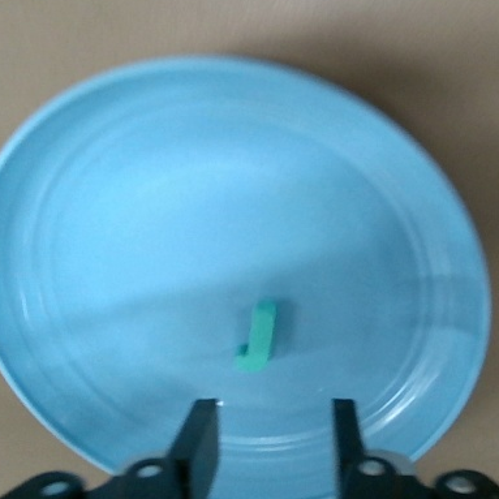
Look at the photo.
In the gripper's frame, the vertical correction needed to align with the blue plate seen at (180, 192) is 0.076 m up.
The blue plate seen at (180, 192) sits 0.091 m from the gripper's fingertips.
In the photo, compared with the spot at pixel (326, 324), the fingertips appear lower.
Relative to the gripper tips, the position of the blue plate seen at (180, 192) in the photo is higher.
